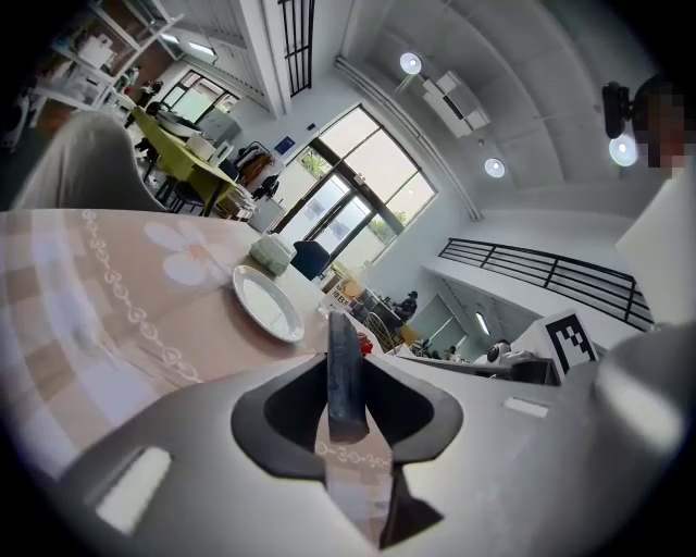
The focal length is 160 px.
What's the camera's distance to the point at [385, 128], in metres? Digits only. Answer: 3.51
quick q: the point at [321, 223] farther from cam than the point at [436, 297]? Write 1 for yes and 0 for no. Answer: 0
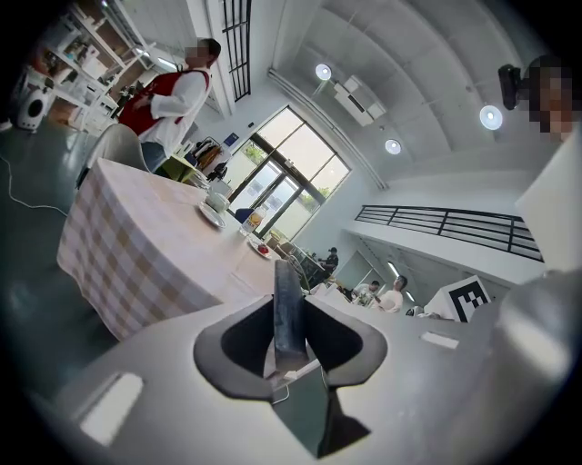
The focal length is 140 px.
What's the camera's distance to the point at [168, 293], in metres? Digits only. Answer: 0.18
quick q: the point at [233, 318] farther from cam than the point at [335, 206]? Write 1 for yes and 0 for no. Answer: 0
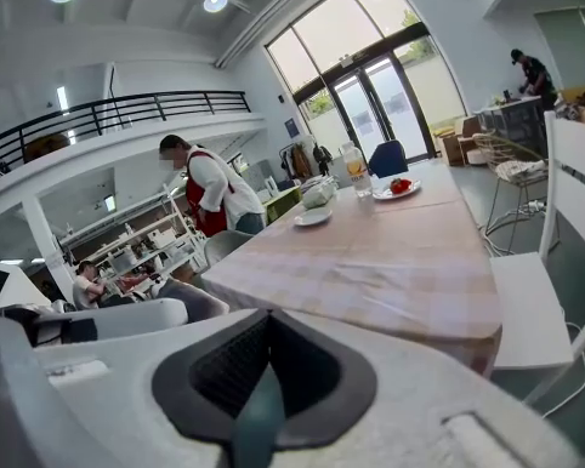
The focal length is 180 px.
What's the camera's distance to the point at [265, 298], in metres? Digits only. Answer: 0.33
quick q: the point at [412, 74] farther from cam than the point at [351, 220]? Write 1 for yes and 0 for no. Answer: 1
